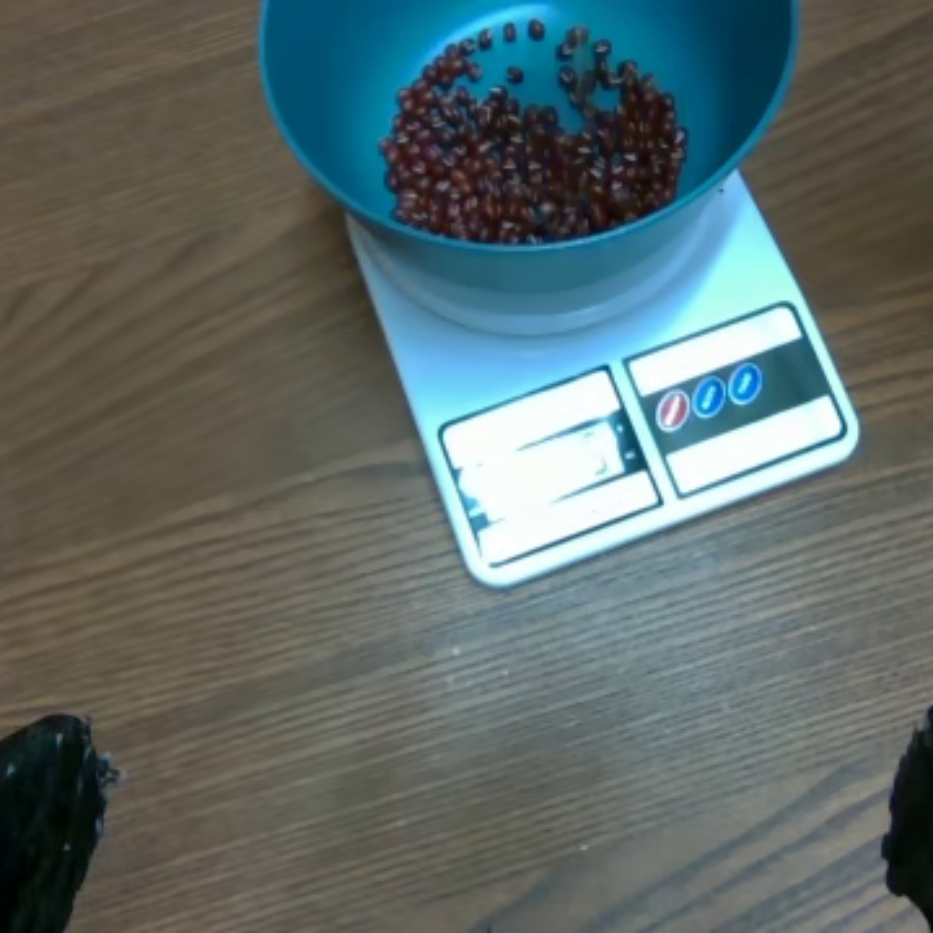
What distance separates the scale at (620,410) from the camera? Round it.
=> 0.31 meters
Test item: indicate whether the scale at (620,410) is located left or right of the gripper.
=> right
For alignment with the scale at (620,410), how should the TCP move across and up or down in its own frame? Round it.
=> 0.04 meters right; 0.04 meters down
